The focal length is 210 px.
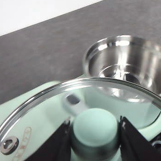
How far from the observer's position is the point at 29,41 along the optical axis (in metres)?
0.620

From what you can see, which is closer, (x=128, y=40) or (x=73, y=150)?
(x=73, y=150)

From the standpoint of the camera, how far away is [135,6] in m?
0.752

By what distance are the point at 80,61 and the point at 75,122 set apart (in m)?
0.446

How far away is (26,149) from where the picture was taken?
6.74 inches

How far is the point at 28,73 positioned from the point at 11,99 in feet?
0.266

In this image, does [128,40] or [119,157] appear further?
[128,40]

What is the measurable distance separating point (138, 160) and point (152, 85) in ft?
1.093

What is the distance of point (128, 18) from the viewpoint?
0.699 meters

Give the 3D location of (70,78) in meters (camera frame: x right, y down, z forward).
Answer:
(-0.025, -0.005, 0.518)

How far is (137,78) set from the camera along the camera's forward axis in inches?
15.97

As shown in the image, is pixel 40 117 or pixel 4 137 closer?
pixel 4 137

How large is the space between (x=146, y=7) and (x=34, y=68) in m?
0.474

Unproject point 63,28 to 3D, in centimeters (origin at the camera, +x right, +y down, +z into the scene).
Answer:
(-5.2, -16.5, 66.5)

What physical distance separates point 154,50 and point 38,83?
275 millimetres

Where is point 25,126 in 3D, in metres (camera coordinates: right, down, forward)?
(-0.046, 0.038, 0.180)

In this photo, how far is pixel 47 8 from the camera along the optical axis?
2.222 ft

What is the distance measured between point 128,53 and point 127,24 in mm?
302

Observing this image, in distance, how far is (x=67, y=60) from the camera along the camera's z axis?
0.565 meters

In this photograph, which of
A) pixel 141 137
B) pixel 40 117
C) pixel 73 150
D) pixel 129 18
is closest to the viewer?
pixel 141 137

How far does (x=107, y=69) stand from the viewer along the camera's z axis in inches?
15.98

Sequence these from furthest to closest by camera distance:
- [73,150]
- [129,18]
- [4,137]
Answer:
1. [129,18]
2. [4,137]
3. [73,150]

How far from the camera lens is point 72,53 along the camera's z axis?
0.581 meters
